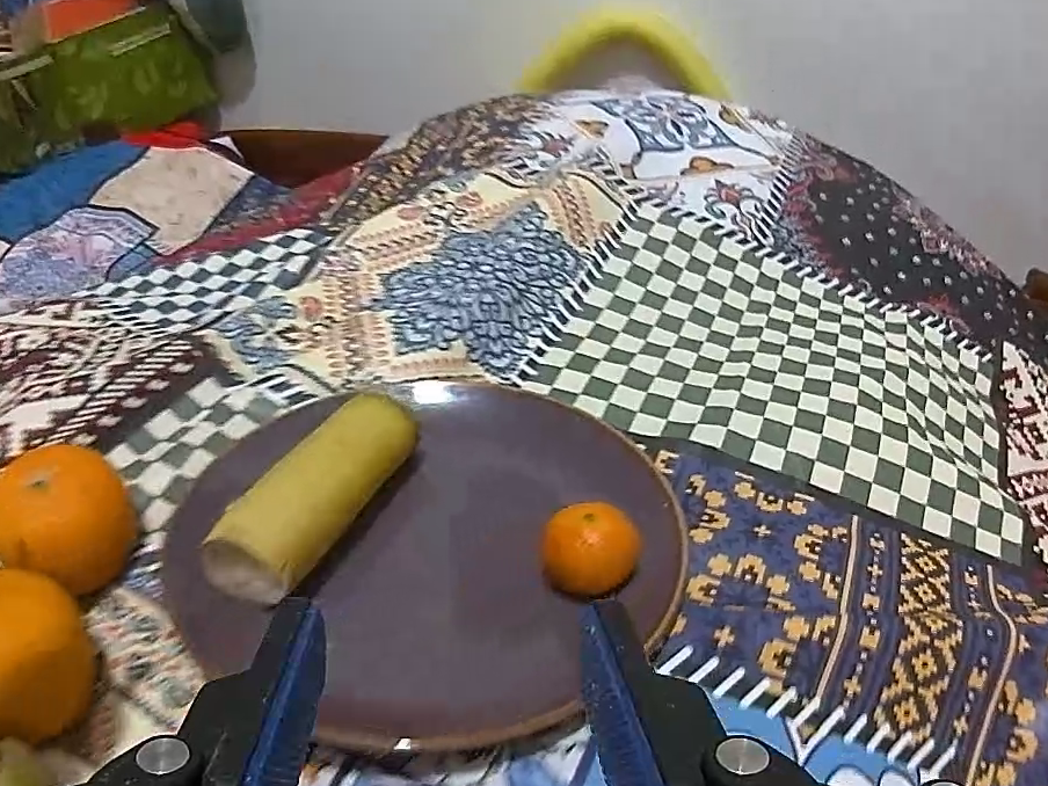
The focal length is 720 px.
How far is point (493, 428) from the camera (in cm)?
31.3
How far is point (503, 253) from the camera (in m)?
0.39
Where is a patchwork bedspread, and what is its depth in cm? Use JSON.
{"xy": [757, 364], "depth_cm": 34.7}
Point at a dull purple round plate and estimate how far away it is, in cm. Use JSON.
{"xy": [474, 611], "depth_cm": 24.5}
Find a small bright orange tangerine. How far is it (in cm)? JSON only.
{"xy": [589, 550], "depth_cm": 23.7}
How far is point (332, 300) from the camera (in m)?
0.41
